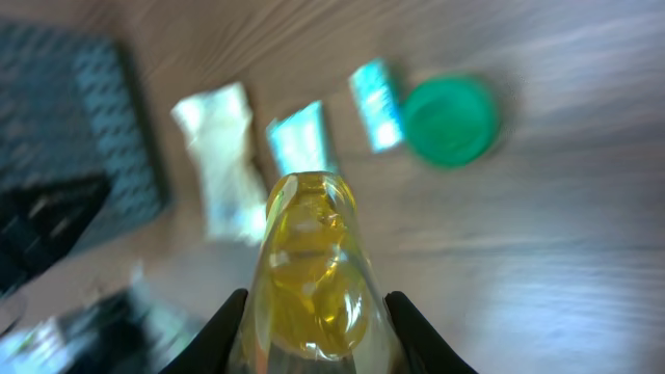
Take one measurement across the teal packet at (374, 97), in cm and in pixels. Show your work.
True span ≈ 7.5 cm
Edge pixels: (364, 66), (391, 147)
Span in pixels = √((391 - 364)² + (147 - 66)²) = 85 px
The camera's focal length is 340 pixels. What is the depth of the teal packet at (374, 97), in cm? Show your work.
Distance from the camera = focal length · true span / span in pixels = 340 · 7.5 / 85 = 30.0 cm
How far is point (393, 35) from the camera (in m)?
0.324
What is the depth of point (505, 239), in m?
0.310
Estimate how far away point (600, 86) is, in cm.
24.2
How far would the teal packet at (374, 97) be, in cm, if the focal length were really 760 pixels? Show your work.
Distance from the camera = focal length · true span / span in pixels = 760 · 7.5 / 85 = 67.1 cm
